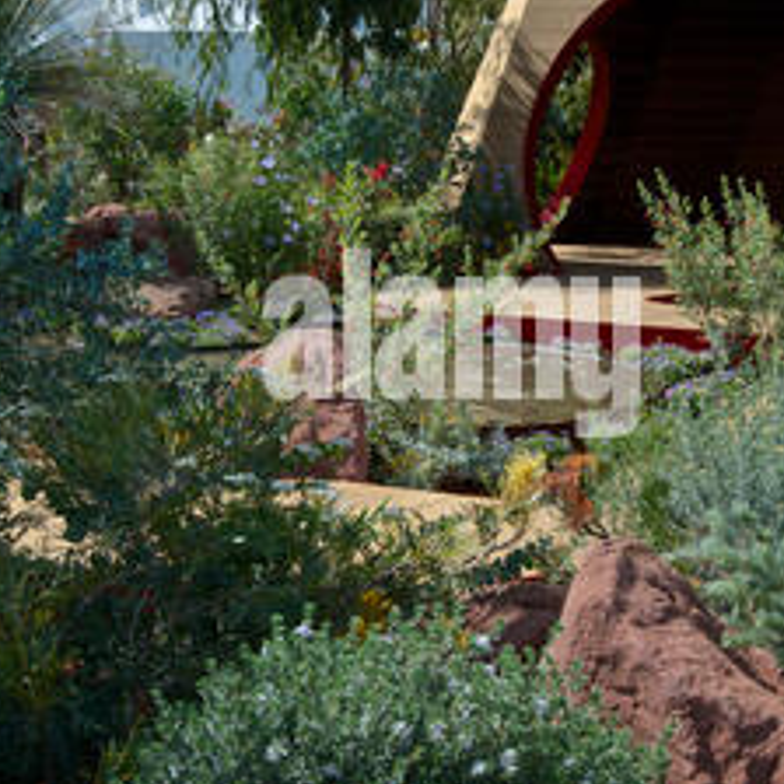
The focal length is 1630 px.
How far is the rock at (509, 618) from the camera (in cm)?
351.2
